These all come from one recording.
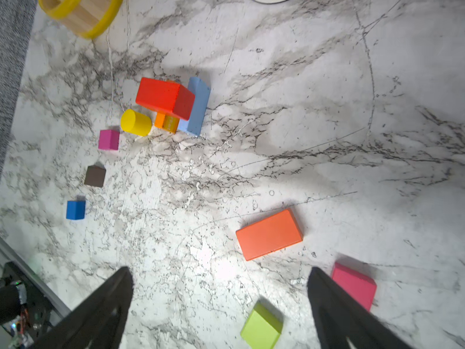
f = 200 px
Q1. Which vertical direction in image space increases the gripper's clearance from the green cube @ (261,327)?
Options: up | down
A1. up

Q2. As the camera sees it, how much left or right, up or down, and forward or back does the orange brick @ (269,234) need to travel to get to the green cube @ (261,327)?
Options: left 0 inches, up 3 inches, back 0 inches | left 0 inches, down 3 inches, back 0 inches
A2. left 0 inches, down 3 inches, back 0 inches

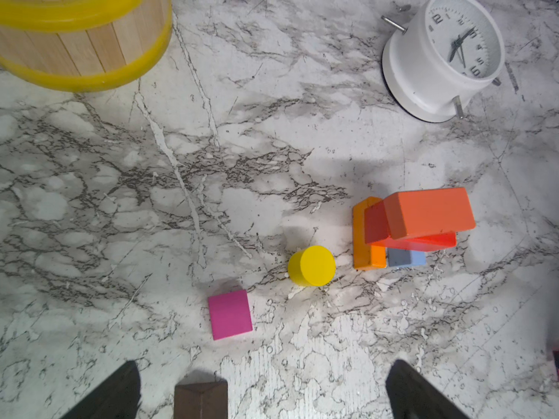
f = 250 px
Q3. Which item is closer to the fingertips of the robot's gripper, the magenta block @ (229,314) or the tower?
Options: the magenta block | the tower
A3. the magenta block

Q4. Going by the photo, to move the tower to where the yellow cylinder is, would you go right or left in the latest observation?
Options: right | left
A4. left

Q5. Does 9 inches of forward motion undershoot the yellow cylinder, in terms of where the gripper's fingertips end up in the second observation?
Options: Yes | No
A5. No

